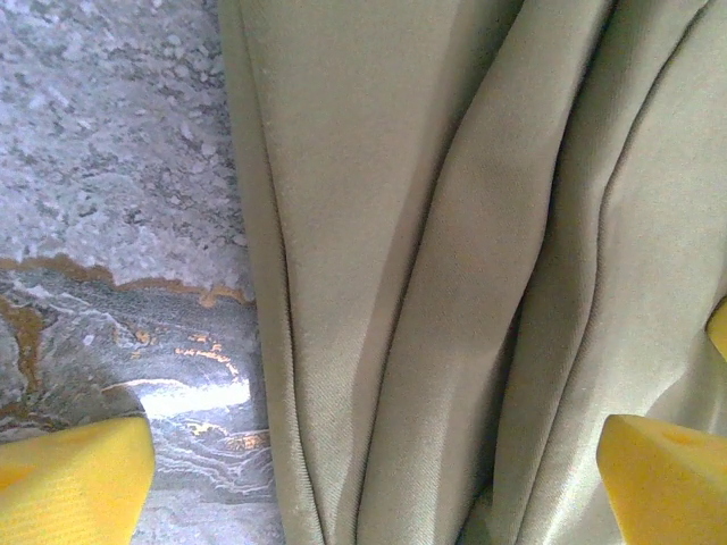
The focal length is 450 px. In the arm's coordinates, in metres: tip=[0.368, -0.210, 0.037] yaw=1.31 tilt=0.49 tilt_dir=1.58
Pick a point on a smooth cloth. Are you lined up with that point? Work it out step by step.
Smooth cloth: at (483, 182)
Going straight down, the gripper lands at: (347, 404)
Error right in the picture ≈ 0.030 m
Error up in the picture ≈ 0.050 m
Picture right, in the arm's axes = (cos(yaw), sin(yaw)) = (cos(1.31), sin(1.31)) = (0.258, 0.966)
Picture up, in the arm's axes = (-sin(yaw), cos(yaw)) = (-0.966, 0.258)
Move = error right * picture right + error up * picture up = 0.030 * (0.258, 0.966) + 0.050 * (-0.966, 0.258) = (-0.041, 0.042) m
Goal = tip + move = (0.368, -0.210) + (-0.041, 0.042) = (0.327, -0.168) m
Length of the move = sqrt((-0.041)^2 + 0.042^2) = 0.059 m
Lined up (within 0.02 m)? 0.059 >= 0.02, so no
